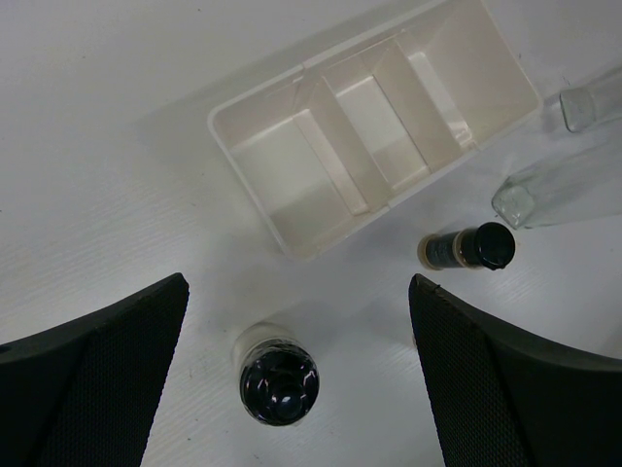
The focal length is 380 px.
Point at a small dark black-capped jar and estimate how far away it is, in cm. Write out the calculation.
Position in the image: (487, 245)
Edge pixels: (462, 231), (470, 267)
Size in the image = √((470 − 462)² + (267 − 231)²) = 37 px
True size ≈ 3.3 cm
Distance = focal length × true size / size in the image = 380 × 3.3 / 37 = 33.9 cm
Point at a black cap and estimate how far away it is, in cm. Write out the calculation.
Position in the image: (279, 381)
Edge pixels: (279, 342), (279, 425)
Size in the image = 425 − 342 = 83 px
True size ≈ 5.5 cm
Distance = focal length × true size / size in the image = 380 × 5.5 / 83 = 25.2 cm
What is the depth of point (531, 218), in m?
0.46
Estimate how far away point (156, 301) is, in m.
0.12
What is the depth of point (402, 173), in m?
0.43
